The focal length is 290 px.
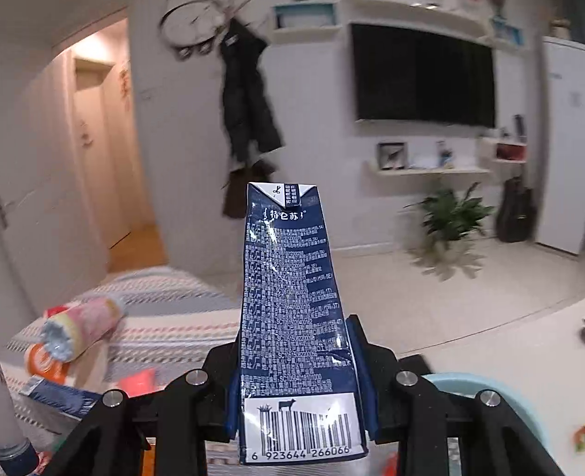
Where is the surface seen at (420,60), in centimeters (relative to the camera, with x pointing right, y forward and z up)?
(78.6, 141.4, 113.2)

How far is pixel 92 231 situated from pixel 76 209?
286 millimetres

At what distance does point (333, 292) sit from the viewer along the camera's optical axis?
0.336 feet

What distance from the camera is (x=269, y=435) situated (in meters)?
0.064

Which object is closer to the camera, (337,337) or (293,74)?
(337,337)

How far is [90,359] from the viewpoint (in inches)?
10.05

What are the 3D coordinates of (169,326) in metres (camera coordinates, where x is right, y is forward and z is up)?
(-0.172, 0.359, -0.120)

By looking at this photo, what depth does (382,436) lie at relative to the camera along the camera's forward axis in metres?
0.057

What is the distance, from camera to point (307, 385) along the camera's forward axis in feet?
0.248

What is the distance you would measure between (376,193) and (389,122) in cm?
48.1

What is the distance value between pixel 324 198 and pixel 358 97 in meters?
0.680

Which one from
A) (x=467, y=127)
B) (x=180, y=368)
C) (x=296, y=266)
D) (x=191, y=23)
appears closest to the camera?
(x=296, y=266)

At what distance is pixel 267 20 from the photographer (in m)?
1.331

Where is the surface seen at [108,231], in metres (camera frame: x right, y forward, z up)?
(-2.004, 2.648, 0.100)

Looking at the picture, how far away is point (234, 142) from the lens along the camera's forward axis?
1.221 meters

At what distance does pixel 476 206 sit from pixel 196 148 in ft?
5.809

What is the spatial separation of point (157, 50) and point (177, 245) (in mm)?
1345

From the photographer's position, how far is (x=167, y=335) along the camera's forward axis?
344mm

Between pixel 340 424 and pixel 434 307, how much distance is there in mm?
1551

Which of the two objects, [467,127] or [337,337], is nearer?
[337,337]

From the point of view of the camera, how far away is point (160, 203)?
1772mm

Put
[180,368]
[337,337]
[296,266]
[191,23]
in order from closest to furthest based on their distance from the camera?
[337,337] < [296,266] < [180,368] < [191,23]
